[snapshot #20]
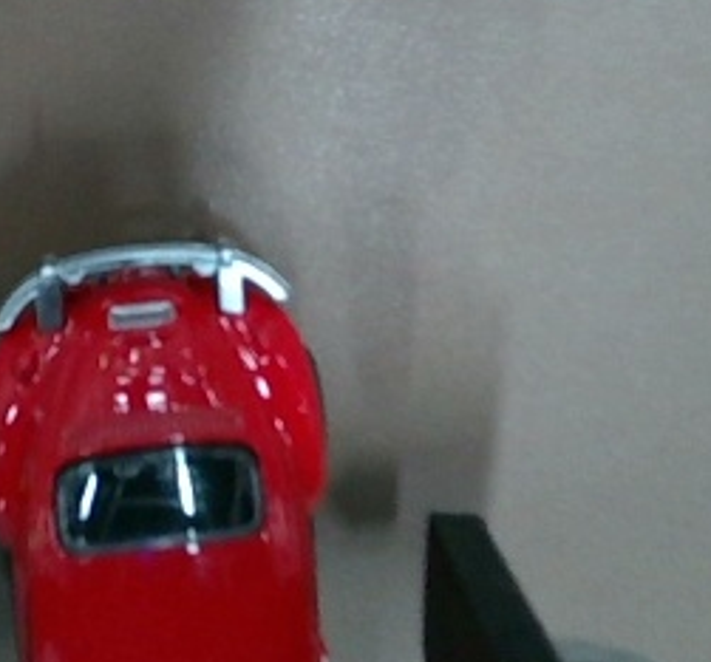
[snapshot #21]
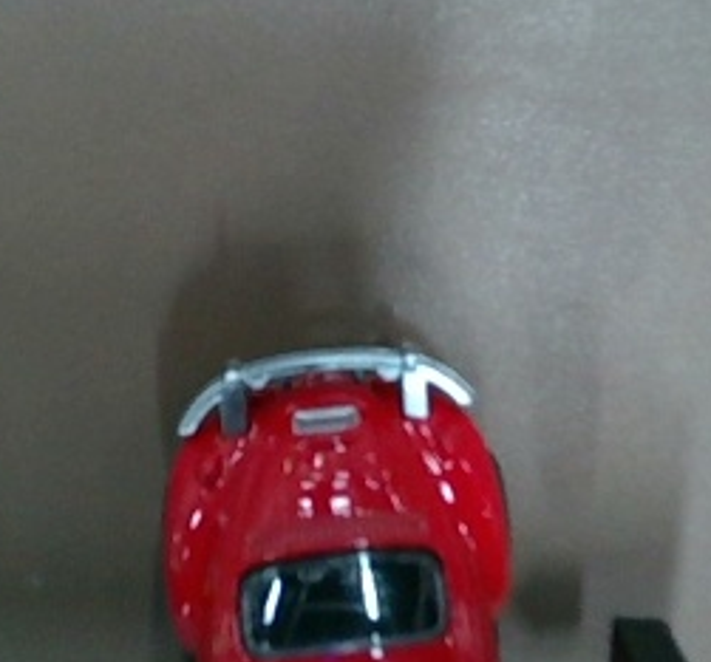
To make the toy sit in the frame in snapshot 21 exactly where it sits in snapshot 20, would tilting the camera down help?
yes
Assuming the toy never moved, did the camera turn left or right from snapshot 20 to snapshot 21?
left
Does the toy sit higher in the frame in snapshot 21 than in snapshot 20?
no
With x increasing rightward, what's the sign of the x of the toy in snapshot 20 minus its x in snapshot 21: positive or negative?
negative
